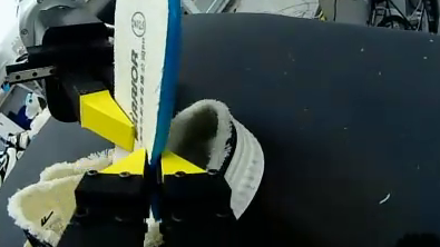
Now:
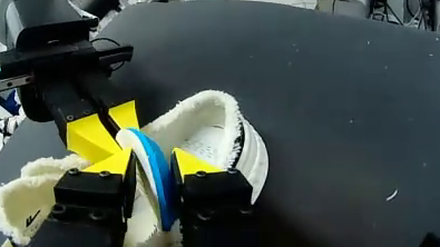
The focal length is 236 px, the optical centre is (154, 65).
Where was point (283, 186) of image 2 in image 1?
[280, 188]
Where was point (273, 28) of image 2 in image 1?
[269, 37]
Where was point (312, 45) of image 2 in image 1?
[306, 52]
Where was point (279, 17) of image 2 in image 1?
[274, 26]
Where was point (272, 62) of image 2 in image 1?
[268, 71]
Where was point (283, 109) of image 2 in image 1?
[279, 116]
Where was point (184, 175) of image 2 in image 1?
on the gripper
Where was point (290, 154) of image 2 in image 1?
[286, 158]
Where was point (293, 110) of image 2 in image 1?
[289, 117]
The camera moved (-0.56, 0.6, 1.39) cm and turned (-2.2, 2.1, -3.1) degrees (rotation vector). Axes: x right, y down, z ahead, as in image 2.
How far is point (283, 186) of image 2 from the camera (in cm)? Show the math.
Same point in image 1: (280, 188)
Lens distortion: too large to triangulate
Depth by eye ≈ 11.5 cm
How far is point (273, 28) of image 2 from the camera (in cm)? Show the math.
Same point in image 1: (269, 37)
Lens distortion: too large to triangulate
Depth by eye ≈ 21.3 cm
